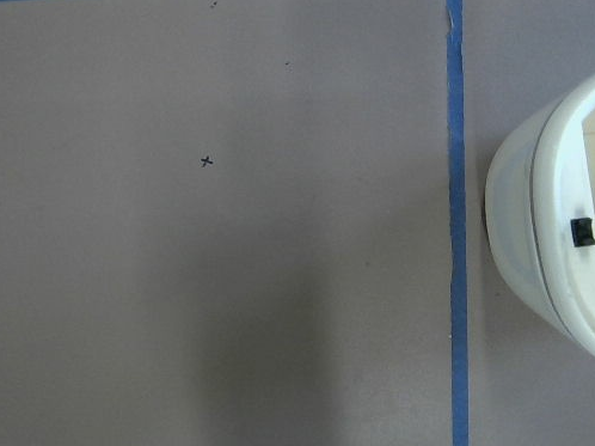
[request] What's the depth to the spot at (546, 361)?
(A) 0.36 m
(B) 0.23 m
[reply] (A) 0.36 m
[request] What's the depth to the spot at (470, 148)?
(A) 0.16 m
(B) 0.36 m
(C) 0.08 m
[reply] (B) 0.36 m
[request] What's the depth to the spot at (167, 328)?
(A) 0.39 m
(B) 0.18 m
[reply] (A) 0.39 m
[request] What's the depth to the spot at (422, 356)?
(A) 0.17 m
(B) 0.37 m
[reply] (B) 0.37 m
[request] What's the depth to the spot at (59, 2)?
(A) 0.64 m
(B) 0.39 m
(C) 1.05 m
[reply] (B) 0.39 m
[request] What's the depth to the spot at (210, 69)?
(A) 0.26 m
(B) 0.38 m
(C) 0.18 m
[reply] (B) 0.38 m
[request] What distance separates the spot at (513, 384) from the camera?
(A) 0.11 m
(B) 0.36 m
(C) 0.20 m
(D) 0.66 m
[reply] (B) 0.36 m
